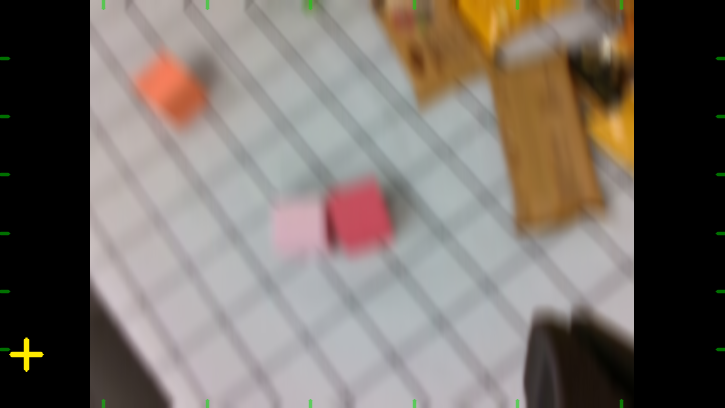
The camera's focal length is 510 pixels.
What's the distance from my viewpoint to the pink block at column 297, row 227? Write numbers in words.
thirty-four centimetres
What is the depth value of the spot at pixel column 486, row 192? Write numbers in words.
thirty-seven centimetres
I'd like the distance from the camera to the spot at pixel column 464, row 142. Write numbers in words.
thirty-nine centimetres
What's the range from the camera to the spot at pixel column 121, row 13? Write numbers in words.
forty-four centimetres
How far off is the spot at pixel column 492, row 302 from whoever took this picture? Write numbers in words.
thirty-six centimetres
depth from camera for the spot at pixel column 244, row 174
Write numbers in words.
forty centimetres
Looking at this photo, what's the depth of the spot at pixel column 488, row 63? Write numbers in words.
thirty-nine centimetres
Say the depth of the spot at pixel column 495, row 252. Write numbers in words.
thirty-six centimetres
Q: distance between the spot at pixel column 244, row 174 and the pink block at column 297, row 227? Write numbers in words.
eight centimetres
